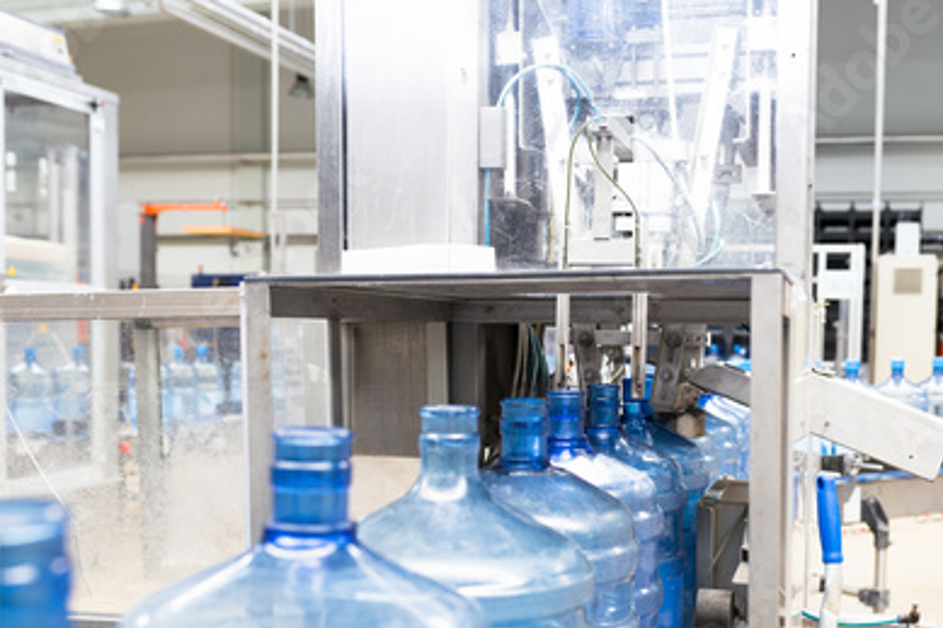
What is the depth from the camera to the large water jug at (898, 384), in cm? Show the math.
Edges: (880, 383), (925, 409)
Physical size parallel to the image plane ~ 25.3 cm
Size in the image = sqrt((925 - 880)**2 + (409 - 383)**2) = 52 px
Focal length ~ 1010 px
Distance from the camera = focal length * physical size / size in the image = 1010 * 25.3 / 52 = 491.4 cm
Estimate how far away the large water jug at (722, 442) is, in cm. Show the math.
Edges: (714, 395), (733, 478)
Physical size parallel to the image plane ~ 17.6 cm
Size in the image = sqrt((733 - 714)**2 + (478 - 395)**2) = 85 px
Distance from the camera = focal length * physical size / size in the image = 1010 * 17.6 / 85 = 209.1 cm
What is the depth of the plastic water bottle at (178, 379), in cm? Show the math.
Edges: (176, 342), (180, 424)
Physical size parallel to the image plane ~ 17.5 cm
Size in the image = sqrt((180 - 176)**2 + (424 - 342)**2) = 82 px
Distance from the camera = focal length * physical size / size in the image = 1010 * 17.5 / 82 = 215.5 cm
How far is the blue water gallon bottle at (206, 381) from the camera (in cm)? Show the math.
Edges: (206, 344), (210, 418)
Physical size parallel to the image plane ~ 15.8 cm
Size in the image = sqrt((210 - 206)**2 + (418 - 344)**2) = 74 px
Distance from the camera = focal length * physical size / size in the image = 1010 * 15.8 / 74 = 215.6 cm
